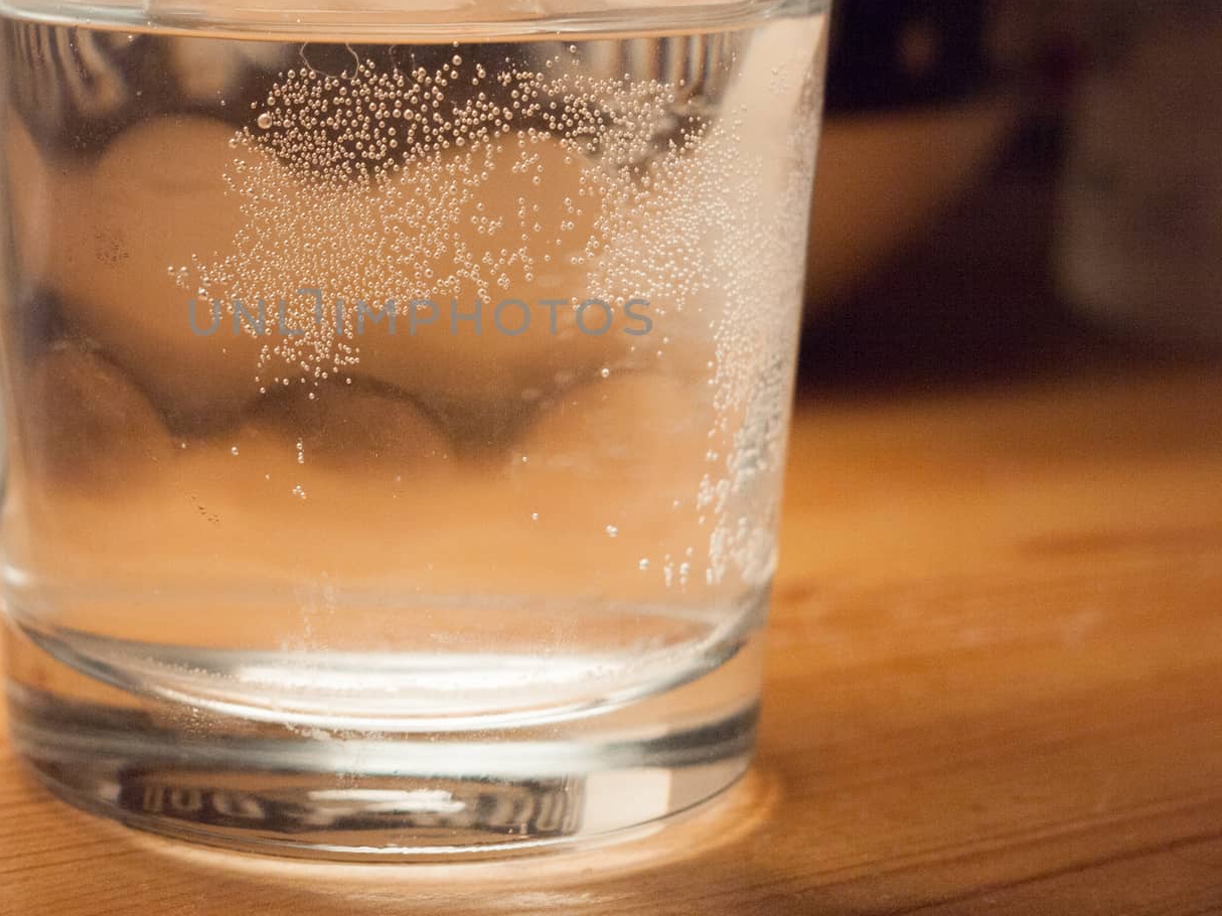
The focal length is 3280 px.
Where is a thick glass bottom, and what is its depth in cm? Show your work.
Pixel: (380, 762)
Edge pixels: (19, 749), (747, 762)
Size in the image = √((747 - 19)² + (762 - 749)²) = 728 px
True size ≈ 5.9 cm
Depth = focal length · true size / size in the image = 3280 · 5.9 / 728 = 26.6 cm
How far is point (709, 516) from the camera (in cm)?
26.9
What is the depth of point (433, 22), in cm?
25.2
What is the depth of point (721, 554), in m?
0.271
